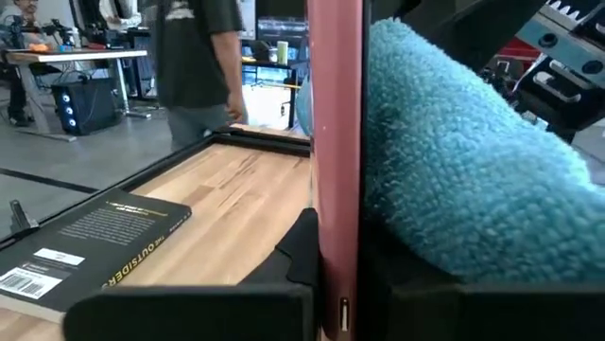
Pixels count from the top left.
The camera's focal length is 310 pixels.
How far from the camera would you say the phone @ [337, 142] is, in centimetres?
It's about 7 centimetres away.

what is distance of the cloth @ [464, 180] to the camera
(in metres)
About 0.07 metres.

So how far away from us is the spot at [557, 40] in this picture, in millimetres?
Approximately 127 millimetres.

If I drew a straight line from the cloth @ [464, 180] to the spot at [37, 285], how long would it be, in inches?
Estimated: 16 inches.

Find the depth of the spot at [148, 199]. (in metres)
The depth is 0.48 metres.

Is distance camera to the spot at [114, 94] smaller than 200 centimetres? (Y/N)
N

